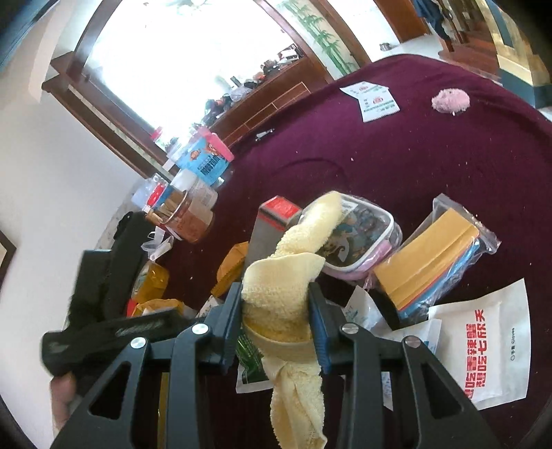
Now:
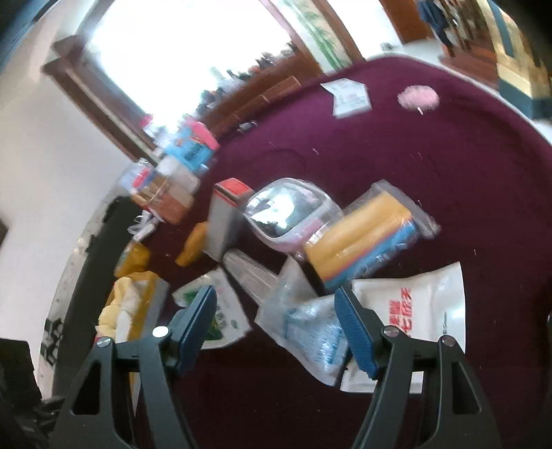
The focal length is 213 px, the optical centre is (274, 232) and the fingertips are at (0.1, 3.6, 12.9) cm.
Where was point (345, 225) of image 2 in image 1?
[417, 248]
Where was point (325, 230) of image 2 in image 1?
[393, 253]
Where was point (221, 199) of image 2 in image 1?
[267, 224]
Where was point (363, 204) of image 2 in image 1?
[431, 223]
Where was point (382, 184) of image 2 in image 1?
[444, 200]
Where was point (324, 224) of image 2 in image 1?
[391, 247]
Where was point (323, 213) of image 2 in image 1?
[390, 235]
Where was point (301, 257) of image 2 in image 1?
[371, 285]
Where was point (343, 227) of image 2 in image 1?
[415, 250]
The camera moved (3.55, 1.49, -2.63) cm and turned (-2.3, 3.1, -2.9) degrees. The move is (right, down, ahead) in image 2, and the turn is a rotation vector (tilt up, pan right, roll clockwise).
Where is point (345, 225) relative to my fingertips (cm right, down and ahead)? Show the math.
Match in image 1: (417, 248)
Lens distortion: too large to triangulate
Depth by eye ≈ 14.6 cm
Right of the camera = (x - centre x) × depth / focal length = (345 - 274) × 14.6 / 213 = 4.9 cm
Down from the camera = (y - centre y) × depth / focal length = (225 - 232) × 14.6 / 213 = -0.5 cm
From the fingertips = (right, down, depth) - fingertips = (4.9, -0.5, 14.6) - (0.1, 3.6, 12.9) = (4.8, -4.1, 1.7) cm
If I closed now, would that point be between the fingertips? no
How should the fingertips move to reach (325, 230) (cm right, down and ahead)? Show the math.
Match in image 1: (393, 253)
Lens distortion: too large to triangulate
Depth by eye ≈ 15.4 cm
Right of the camera = (x - centre x) × depth / focal length = (325 - 274) × 15.4 / 213 = 3.7 cm
Down from the camera = (y - centre y) × depth / focal length = (230 - 232) × 15.4 / 213 = -0.1 cm
From the fingertips = (right, down, depth) - fingertips = (3.7, -0.1, 15.4) - (0.1, 3.6, 12.9) = (3.6, -3.7, 2.5) cm
If I closed now, would that point be between the fingertips? no
